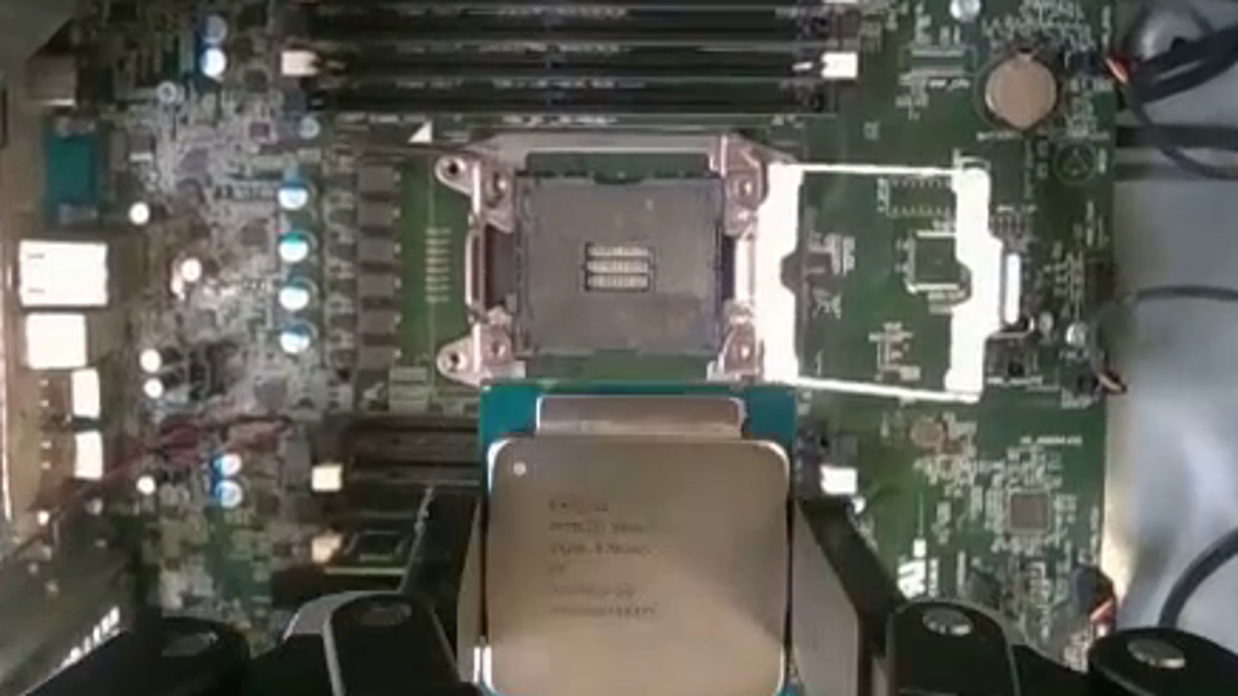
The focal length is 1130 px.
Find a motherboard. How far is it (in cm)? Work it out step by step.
Pixel: (413, 174)
Endpoints: (139, 281), (1099, 304)
Apparent size = sqrt((1099 - 139)^2 + (304 - 281)^2) = 960 px
Actual size: about 27.8 cm
Distance from the camera = focal length * actual size / apparent size = 1130 * 27.8 / 960 = 32.7 cm
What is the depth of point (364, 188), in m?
0.317
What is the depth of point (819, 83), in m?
0.315
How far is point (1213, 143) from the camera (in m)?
0.337
